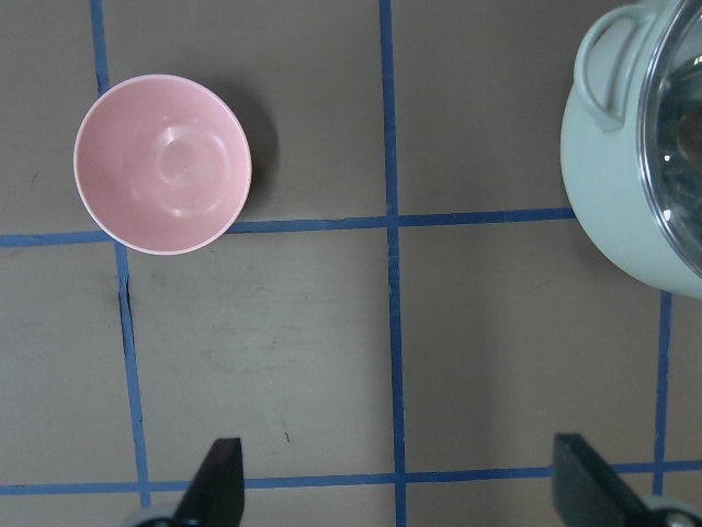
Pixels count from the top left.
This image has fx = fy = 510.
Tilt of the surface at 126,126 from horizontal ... 62°
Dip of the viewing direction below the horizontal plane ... 83°
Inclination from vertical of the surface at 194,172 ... 89°
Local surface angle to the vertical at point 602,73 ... 11°
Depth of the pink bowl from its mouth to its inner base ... 0.049 metres
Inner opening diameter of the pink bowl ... 0.126 metres
